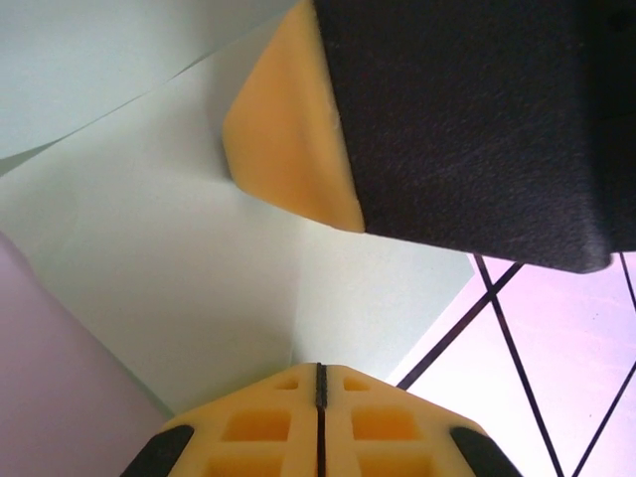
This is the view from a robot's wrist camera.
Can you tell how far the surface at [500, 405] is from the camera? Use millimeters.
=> 142 mm or so.
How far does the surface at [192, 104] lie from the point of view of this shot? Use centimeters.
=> It's about 8.6 cm away.
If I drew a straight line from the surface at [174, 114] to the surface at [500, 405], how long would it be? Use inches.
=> About 5.7 in apart.
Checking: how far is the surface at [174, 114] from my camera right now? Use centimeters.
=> Somewhere near 8.4 cm.
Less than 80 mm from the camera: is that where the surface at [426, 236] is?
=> yep
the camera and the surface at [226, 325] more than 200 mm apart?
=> nope
